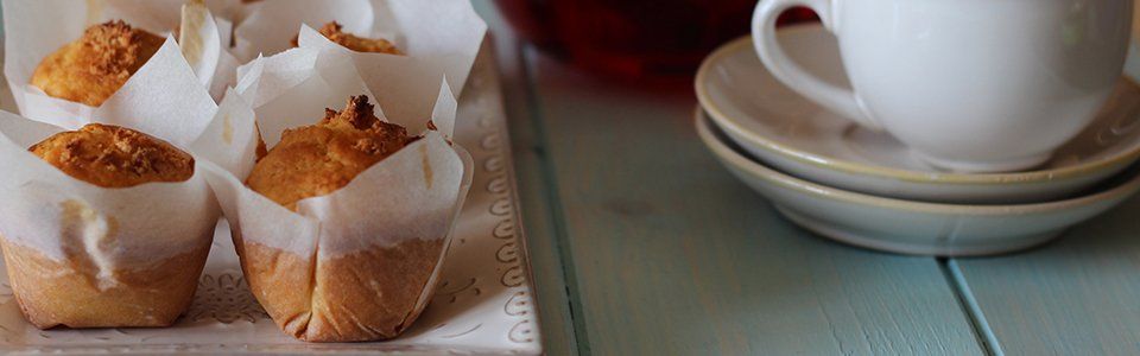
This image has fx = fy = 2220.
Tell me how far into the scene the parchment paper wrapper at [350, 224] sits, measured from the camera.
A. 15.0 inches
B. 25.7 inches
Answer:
B
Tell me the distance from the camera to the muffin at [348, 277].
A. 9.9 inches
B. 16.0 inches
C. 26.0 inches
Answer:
C
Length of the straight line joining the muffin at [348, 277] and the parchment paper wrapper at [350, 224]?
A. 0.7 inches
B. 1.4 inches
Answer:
A
